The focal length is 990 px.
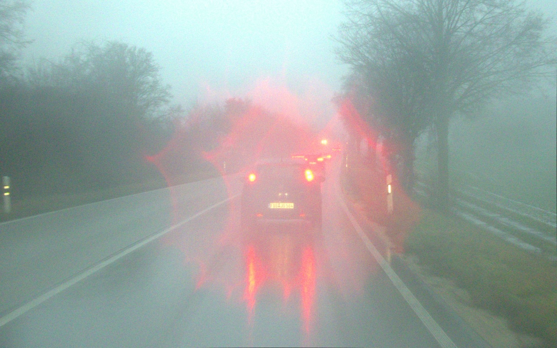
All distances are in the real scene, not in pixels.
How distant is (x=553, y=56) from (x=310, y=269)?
25711mm

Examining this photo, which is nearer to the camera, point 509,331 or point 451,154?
point 509,331

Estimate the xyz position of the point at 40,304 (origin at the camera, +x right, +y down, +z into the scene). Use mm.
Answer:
(-2382, 1340, 10034)

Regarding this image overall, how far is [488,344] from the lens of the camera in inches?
337

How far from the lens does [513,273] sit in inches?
487

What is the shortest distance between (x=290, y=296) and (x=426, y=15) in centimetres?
2327

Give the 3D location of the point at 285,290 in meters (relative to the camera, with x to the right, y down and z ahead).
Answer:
(0.17, 2.28, 18.98)

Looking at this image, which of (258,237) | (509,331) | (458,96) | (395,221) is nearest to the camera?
(509,331)

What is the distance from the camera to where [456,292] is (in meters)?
11.5

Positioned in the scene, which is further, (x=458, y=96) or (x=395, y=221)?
(x=458, y=96)

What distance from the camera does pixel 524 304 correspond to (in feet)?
33.1

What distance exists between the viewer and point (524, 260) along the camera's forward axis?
565 inches

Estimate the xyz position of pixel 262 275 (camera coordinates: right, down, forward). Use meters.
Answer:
(-0.27, 2.00, 18.98)

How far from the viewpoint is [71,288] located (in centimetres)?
1118

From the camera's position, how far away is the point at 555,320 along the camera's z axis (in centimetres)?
890

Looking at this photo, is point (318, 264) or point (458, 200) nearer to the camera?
point (318, 264)

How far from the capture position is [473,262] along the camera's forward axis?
13616mm

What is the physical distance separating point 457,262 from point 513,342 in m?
5.58

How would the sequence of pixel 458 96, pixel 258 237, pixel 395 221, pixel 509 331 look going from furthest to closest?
pixel 458 96
pixel 395 221
pixel 258 237
pixel 509 331

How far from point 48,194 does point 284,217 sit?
25.3ft

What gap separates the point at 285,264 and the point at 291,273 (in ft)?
0.71

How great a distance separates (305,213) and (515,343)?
1093cm

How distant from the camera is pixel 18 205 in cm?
2400
